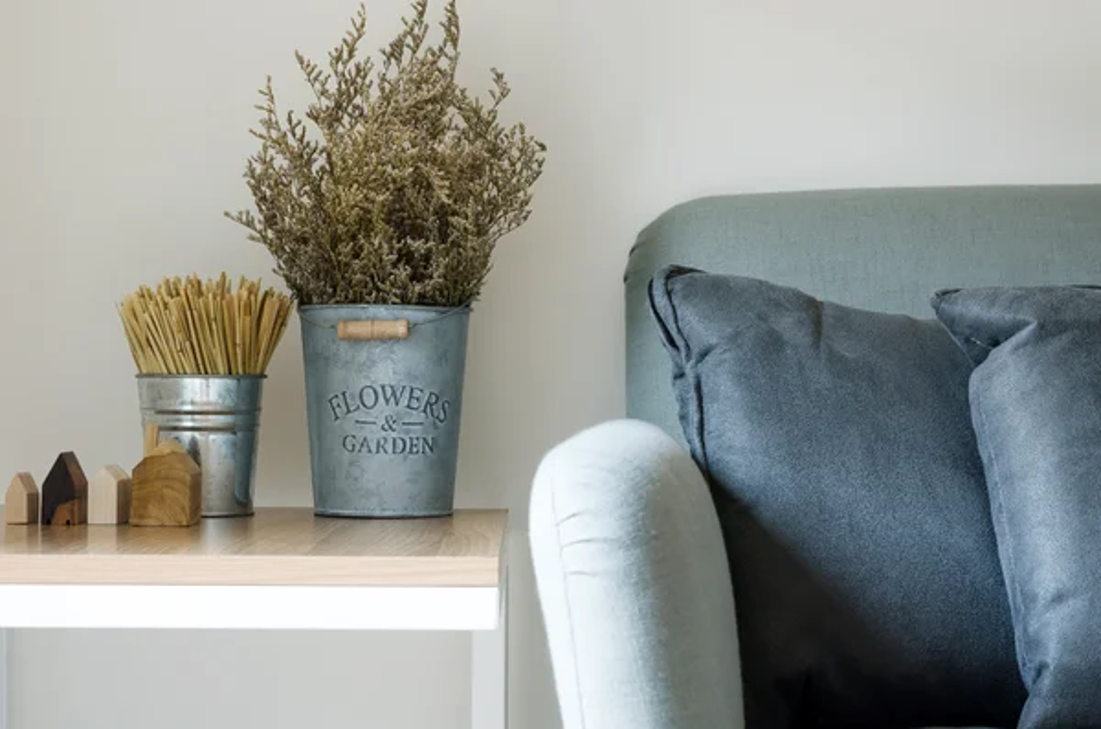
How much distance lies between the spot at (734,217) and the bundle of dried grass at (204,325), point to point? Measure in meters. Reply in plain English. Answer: My estimate is 0.55 meters.
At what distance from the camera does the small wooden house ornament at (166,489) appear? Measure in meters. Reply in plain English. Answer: 1.91 meters or so.
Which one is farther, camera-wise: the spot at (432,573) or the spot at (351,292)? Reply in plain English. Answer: My answer is the spot at (351,292).
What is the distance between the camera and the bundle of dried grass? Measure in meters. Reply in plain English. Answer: About 1.95 meters from the camera.
